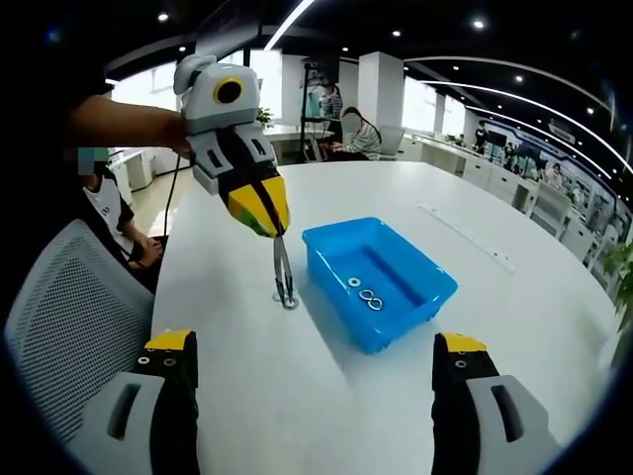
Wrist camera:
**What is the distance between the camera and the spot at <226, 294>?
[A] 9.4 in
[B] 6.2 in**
A

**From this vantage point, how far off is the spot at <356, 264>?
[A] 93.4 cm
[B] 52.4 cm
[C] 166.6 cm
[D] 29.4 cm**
D

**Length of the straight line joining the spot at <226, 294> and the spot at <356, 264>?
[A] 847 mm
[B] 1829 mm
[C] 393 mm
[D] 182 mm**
D

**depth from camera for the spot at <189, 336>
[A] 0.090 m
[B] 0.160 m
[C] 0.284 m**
A

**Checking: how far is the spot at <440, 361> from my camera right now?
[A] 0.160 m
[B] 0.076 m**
B

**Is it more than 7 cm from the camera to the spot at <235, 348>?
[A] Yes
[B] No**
A

